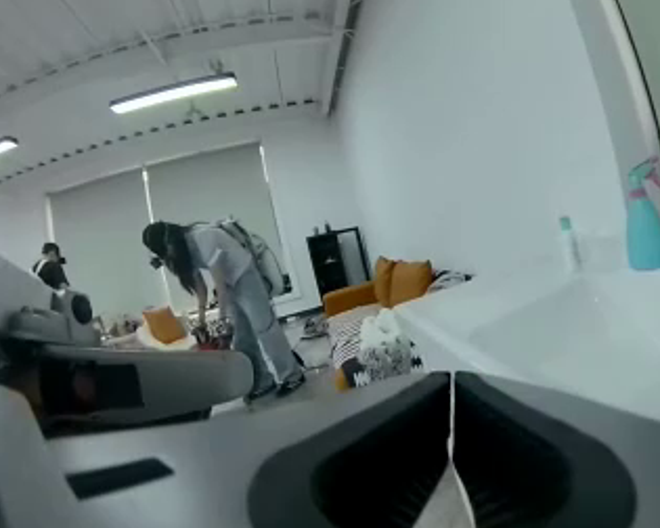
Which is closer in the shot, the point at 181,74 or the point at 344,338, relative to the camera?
the point at 344,338

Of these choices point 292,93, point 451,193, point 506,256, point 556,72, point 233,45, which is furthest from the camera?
point 292,93

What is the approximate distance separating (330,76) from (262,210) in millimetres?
1868

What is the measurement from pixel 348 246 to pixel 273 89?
211.6 centimetres

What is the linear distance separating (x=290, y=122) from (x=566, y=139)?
3.93 m

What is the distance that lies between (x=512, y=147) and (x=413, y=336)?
2.195 feet

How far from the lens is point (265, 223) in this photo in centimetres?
420.7

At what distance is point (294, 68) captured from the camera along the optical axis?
10.394 ft

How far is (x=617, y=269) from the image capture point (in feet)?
1.47

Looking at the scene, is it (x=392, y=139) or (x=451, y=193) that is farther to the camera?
(x=392, y=139)

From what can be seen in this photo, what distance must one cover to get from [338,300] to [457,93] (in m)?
1.82

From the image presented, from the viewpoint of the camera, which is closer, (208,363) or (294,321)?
(208,363)

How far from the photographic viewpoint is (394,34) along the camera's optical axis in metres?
1.50

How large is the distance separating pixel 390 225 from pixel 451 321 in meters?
2.02

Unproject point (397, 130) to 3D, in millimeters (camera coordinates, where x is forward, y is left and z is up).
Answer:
(1823, -377, 819)

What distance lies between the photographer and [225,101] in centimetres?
366.7

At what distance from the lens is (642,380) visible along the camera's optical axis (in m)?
0.32

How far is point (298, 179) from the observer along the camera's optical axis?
13.387ft

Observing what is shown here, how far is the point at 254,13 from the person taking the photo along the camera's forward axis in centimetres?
222.1

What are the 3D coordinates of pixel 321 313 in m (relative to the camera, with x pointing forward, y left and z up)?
(4.041, 0.112, -0.601)

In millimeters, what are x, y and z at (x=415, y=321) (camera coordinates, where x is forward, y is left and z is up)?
(560, -149, -107)

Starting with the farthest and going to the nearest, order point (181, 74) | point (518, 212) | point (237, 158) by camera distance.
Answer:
1. point (237, 158)
2. point (181, 74)
3. point (518, 212)

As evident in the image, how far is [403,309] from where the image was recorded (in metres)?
0.66
